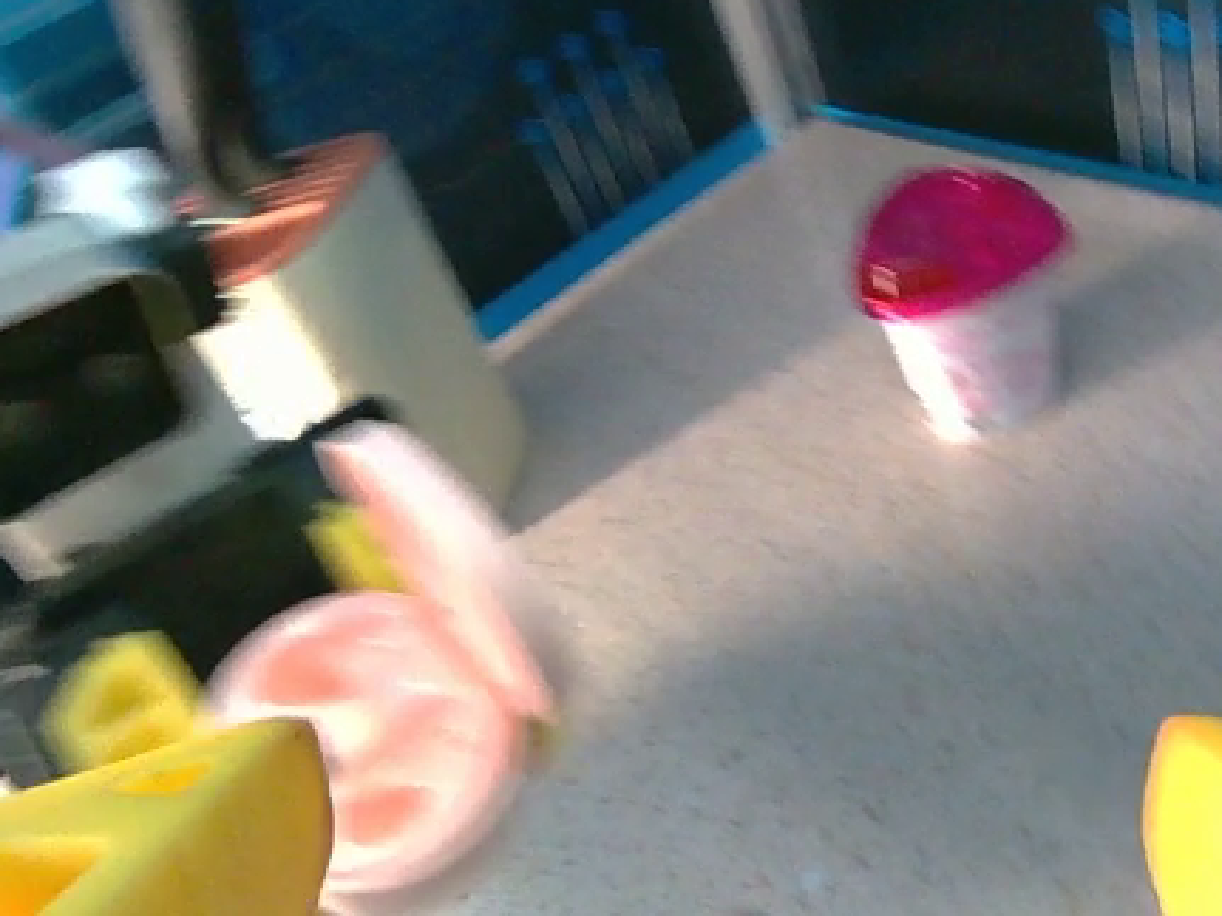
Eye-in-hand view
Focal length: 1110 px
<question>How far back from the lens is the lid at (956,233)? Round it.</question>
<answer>Approximately 49 centimeters.</answer>
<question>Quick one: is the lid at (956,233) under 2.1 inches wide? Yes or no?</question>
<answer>No.</answer>
